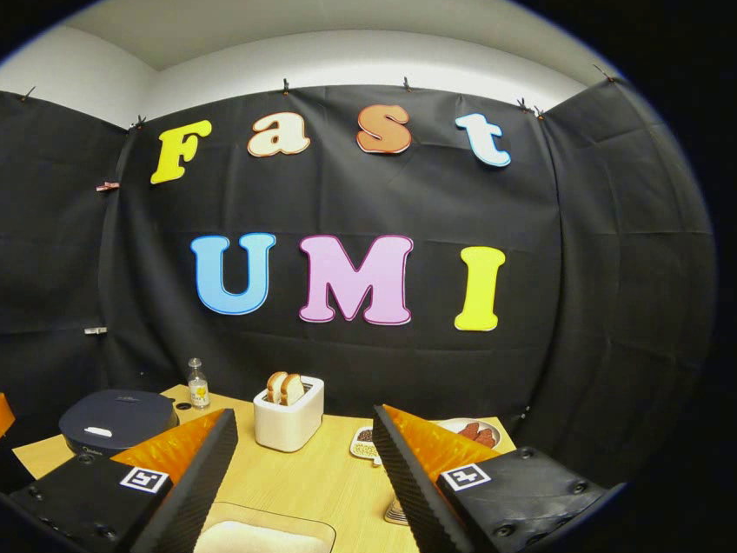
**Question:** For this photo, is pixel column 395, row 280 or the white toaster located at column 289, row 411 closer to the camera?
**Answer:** the white toaster located at column 289, row 411

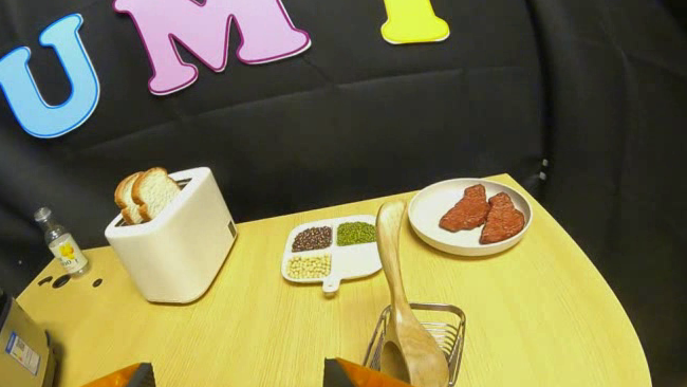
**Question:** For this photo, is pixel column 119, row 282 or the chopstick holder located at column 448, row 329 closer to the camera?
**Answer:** the chopstick holder located at column 448, row 329

